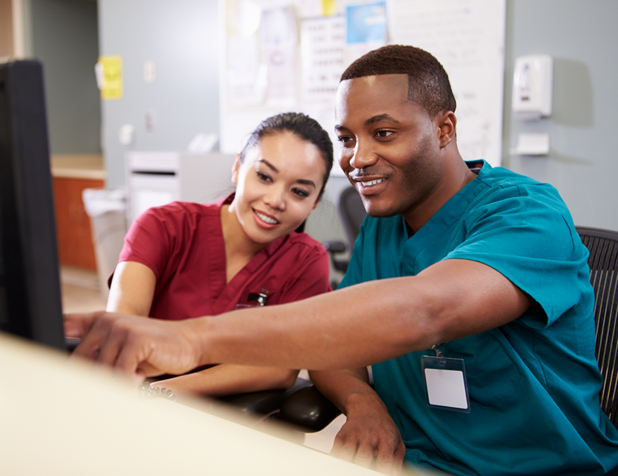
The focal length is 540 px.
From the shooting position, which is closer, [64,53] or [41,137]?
[41,137]

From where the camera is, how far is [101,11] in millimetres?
4047

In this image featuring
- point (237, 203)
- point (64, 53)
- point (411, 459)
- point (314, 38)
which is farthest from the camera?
point (64, 53)

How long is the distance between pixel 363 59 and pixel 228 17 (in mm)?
2654

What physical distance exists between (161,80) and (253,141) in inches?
112

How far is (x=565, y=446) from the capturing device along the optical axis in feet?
2.57

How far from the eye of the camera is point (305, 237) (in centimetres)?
126

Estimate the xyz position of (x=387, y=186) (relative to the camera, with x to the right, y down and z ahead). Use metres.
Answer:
(0.13, -0.09, 0.91)

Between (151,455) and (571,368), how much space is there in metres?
0.69

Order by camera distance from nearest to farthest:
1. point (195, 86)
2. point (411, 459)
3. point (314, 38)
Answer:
point (411, 459)
point (314, 38)
point (195, 86)

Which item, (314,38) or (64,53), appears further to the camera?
(64,53)

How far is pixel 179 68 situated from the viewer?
366cm

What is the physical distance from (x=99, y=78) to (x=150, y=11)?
776 mm

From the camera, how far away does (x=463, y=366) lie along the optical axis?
33.1 inches

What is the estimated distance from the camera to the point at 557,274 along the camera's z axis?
0.71 metres

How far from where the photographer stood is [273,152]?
3.73 ft

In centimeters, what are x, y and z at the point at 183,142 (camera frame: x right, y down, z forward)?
(-86, -65, 369)

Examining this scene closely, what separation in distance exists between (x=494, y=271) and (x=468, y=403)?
0.31 m

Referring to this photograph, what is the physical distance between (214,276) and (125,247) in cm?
20

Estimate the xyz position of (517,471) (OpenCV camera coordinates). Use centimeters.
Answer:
(31, 35, 80)

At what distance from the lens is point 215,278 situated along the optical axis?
1176mm

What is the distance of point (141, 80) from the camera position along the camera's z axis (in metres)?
3.90

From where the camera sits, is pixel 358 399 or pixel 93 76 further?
pixel 93 76
